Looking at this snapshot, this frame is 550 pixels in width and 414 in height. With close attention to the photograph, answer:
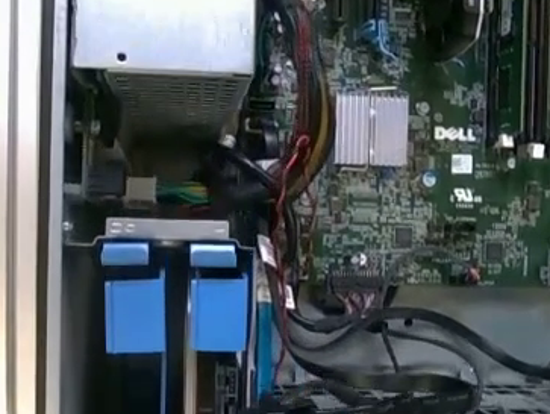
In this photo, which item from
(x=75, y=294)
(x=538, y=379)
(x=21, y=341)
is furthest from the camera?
(x=538, y=379)

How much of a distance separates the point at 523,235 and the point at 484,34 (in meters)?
0.13

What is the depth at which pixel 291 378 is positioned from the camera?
357mm

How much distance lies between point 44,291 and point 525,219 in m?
0.30

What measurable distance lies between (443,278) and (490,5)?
6.15 inches

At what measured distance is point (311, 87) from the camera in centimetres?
29.1

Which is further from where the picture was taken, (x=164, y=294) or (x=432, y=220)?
(x=432, y=220)

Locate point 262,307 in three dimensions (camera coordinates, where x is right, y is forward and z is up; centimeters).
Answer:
(-0.6, 28.9, -4.9)

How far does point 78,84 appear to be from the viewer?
215mm

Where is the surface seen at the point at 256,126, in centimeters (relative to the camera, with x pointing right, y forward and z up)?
(-1.1, 34.7, 4.5)

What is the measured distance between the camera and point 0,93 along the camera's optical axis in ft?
1.16

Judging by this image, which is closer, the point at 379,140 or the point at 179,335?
the point at 179,335

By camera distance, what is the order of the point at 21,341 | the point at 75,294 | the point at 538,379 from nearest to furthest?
the point at 75,294, the point at 21,341, the point at 538,379

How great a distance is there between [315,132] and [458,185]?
0.414 feet

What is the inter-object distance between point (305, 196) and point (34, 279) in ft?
0.56

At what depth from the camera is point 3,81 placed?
354 millimetres

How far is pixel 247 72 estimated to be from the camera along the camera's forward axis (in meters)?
0.21

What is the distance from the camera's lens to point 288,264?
1.132 ft

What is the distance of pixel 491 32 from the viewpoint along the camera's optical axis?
0.38 m

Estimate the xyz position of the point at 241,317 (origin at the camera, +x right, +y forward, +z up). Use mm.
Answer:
(-12, 215, -40)

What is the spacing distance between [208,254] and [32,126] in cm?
20.2

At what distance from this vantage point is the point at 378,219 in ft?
1.21

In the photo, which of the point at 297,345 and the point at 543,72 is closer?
the point at 297,345
